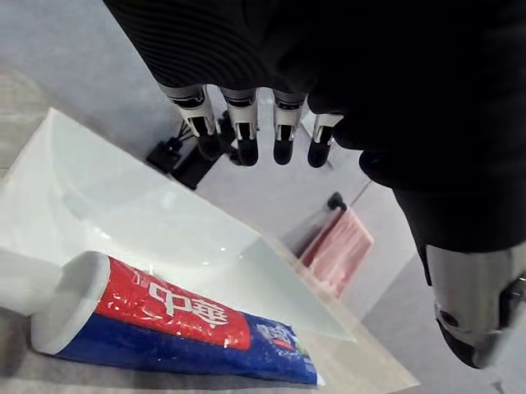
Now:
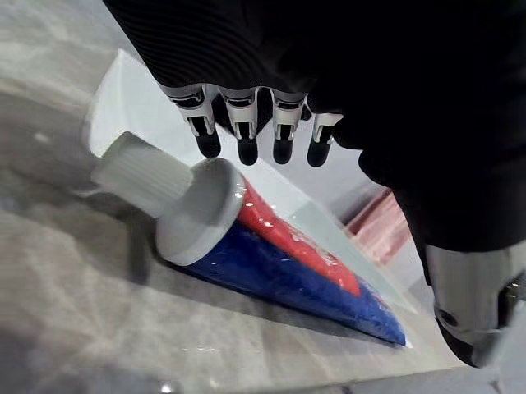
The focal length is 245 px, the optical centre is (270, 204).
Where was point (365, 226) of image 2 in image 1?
[318, 255]
